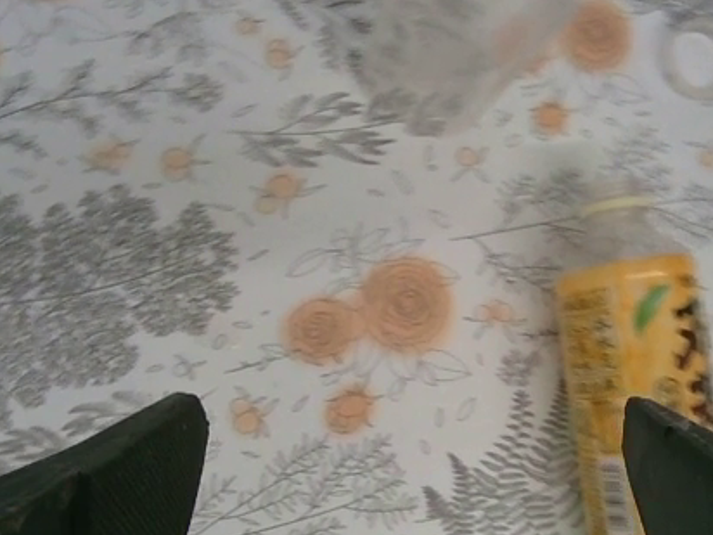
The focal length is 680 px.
| the amber bottle at (608, 371) depth estimate | 275 mm |
| the white cap at (698, 59) depth estimate | 357 mm |
| the point at (9, 206) depth estimate | 299 mm |
| the point at (457, 326) depth estimate | 319 mm |
